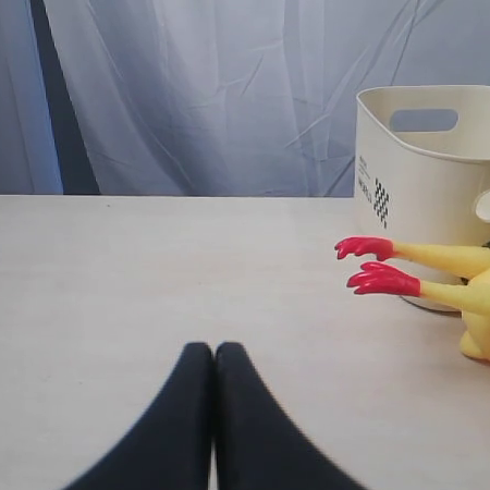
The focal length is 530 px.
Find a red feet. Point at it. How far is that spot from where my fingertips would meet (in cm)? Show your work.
Where the fingertips would meet: at (217, 379), depth ≈ 12.0 cm
Red feet: at (379, 278), depth ≈ 35.4 cm
Ahead = object depth - fingertip depth = 35.4 - 12.0 = 23.4 cm
Right of the fingertips ≈ 11.0 cm
Down from the fingertips ≈ -0.5 cm
Straight-line distance = √(ahead² + right² + down²) = √(23.4² + 11.0² + (-0.5)²) = 25.9 cm
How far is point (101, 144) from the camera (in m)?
0.970
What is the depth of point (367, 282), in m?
0.354
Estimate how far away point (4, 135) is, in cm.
106.5
